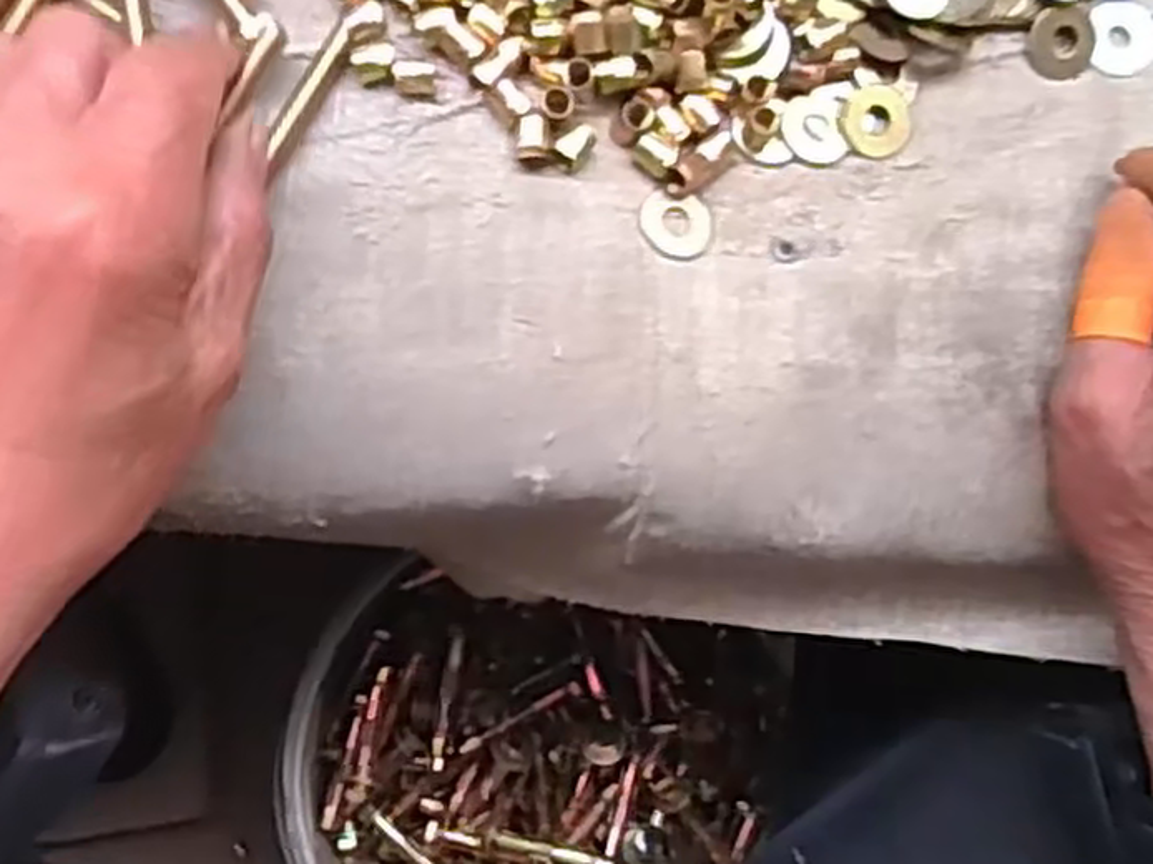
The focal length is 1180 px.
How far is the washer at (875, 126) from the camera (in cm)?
34.3
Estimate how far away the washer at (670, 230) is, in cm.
33.4
